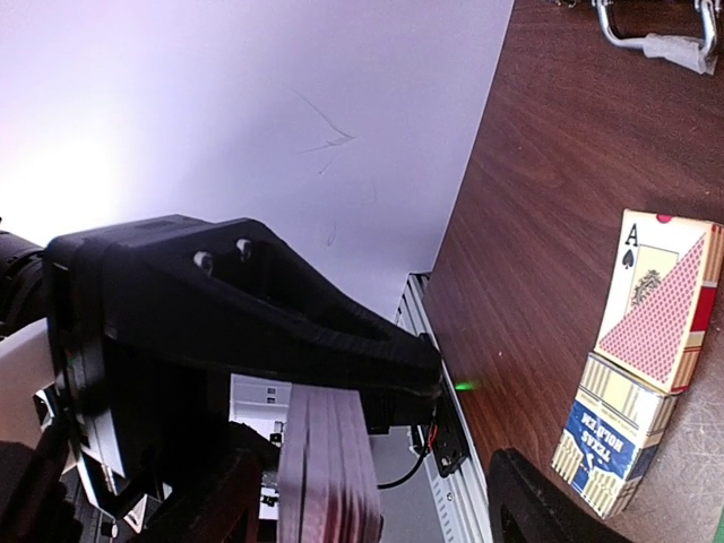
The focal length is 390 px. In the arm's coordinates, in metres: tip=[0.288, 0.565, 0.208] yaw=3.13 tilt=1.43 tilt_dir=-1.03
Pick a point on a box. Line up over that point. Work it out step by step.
Box: pixel (619, 417)
Spot straight below the gripper: (373, 474)
Gap right in the image ~ -0.055 m (as if seen from straight overhead; perspective puts the point's pixel right of the landing spot)
Gap up in the image ~ 0.021 m
Image right, in the arm's axes = (cos(yaw), sin(yaw)) = (cos(3.13), sin(3.13)) = (-1.000, 0.012)
Image up, in the arm's axes = (-sin(yaw), cos(yaw)) = (-0.012, -1.000)
Move = gap right * image right + gap up * image up = -0.055 * (-1.000, 0.012) + 0.021 * (-0.012, -1.000) = (0.055, -0.022) m
New position = tip + move = (0.288, 0.565) + (0.055, -0.022) = (0.343, 0.543) m
Length of the move = sqrt(0.055**2 + (-0.022)**2) = 0.059 m
Lined up already (within 0.02 m)? 0.059 >= 0.02, so no
